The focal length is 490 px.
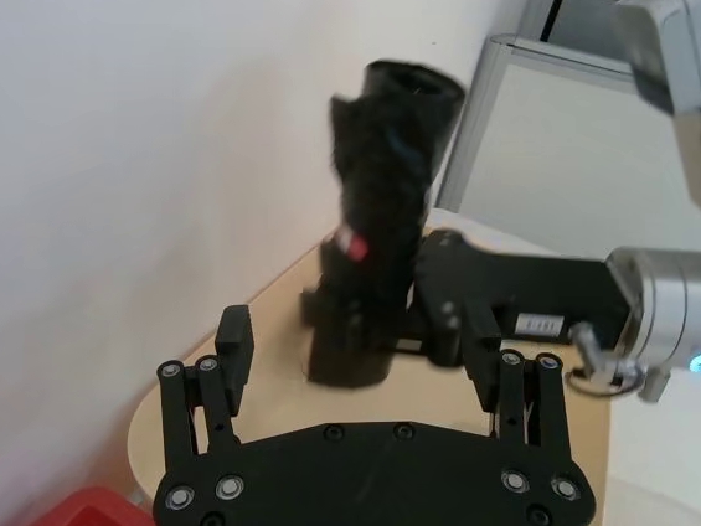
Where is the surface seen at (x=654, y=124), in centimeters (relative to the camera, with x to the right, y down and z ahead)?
(41.7, -19.0, 67.6)

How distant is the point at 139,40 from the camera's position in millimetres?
187

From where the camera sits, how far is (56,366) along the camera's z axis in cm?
21.3

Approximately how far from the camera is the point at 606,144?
0.711m

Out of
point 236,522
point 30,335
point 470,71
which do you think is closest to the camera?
point 236,522

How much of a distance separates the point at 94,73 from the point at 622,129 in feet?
2.343

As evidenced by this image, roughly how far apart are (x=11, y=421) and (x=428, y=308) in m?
0.183

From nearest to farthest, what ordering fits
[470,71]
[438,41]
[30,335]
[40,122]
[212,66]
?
1. [40,122]
2. [30,335]
3. [212,66]
4. [438,41]
5. [470,71]

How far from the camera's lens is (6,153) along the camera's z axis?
15.7 centimetres

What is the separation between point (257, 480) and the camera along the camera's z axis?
106 millimetres

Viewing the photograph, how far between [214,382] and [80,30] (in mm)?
127

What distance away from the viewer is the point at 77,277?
206mm

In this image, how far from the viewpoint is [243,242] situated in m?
0.326

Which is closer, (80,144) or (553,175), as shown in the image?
(80,144)

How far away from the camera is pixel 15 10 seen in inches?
5.65

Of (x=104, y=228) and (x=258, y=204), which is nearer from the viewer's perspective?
(x=104, y=228)

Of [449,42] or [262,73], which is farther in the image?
[449,42]

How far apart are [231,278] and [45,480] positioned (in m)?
0.152

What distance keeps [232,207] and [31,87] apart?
0.480 feet

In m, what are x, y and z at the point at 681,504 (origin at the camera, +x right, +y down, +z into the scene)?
(0.257, 0.187, 0.376)

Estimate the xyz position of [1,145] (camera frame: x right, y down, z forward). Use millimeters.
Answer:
(-113, -38, 155)

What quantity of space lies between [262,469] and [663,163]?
0.765 meters

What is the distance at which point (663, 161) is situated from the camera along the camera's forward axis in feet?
2.266
